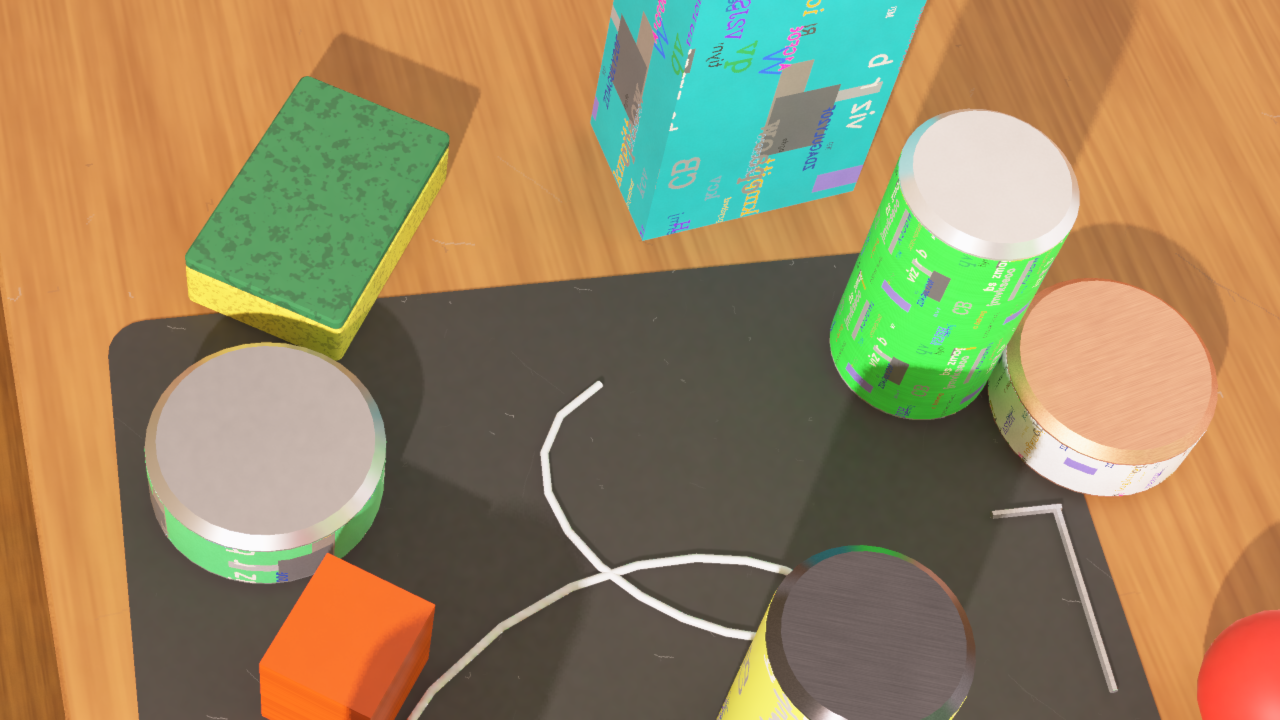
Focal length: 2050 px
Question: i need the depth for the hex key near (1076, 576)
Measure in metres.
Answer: 0.783 metres

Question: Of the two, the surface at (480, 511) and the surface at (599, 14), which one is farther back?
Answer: The surface at (599, 14)

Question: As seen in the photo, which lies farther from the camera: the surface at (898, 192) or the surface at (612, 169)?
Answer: The surface at (612, 169)

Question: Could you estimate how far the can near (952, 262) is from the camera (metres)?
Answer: 0.719 metres

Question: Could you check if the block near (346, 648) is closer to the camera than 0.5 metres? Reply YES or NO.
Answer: NO

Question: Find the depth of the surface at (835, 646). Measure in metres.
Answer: 0.622 metres

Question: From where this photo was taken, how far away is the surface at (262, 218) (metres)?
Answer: 0.784 metres

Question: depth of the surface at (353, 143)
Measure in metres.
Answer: 0.808 metres

